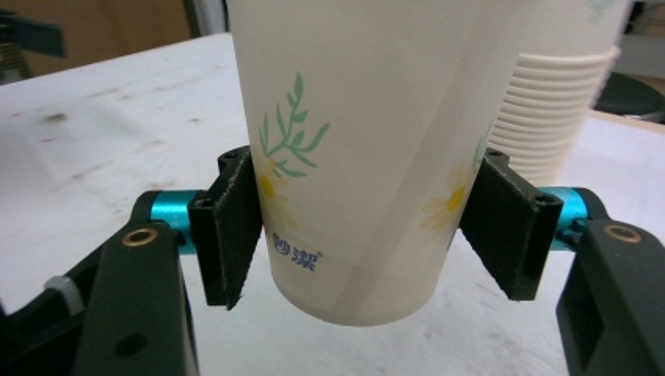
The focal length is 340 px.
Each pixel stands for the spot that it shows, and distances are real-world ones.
How far does the point at (532, 331) sit from the point at (534, 207)?
Around 4.7 in.
Between the point at (74, 215) and the point at (348, 339), which is at greater depth?
The point at (74, 215).
What's the z-distance of the point at (195, 54) from the camera?
Around 21.5 in.
How much extra depth does the point at (532, 331) have over the point at (534, 207)?
Around 3.4 in.
For the point at (493, 309) and the point at (209, 163), which is farther from the camera?
The point at (209, 163).
